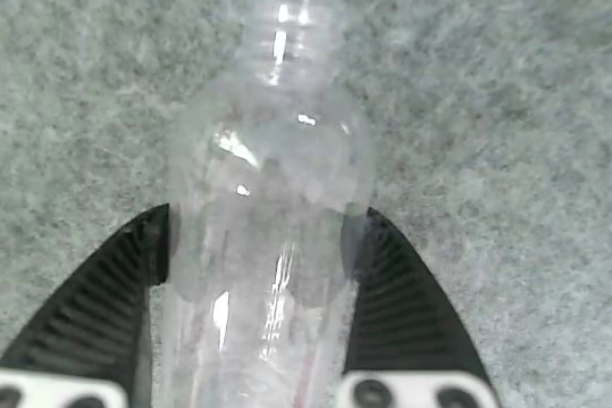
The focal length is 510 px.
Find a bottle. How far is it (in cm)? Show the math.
Pixel: (271, 152)
Opposite edges: (170, 198), (365, 208)
Span in the image = √((365 − 170)² + (208 − 198)²) = 195 px
Actual span ≈ 4.8 cm
Depth = focal length × actual span / span in the image = 510 × 4.8 / 195 = 12.6 cm
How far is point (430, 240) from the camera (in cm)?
13.5
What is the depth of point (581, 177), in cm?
12.6
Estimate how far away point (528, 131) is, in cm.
12.1
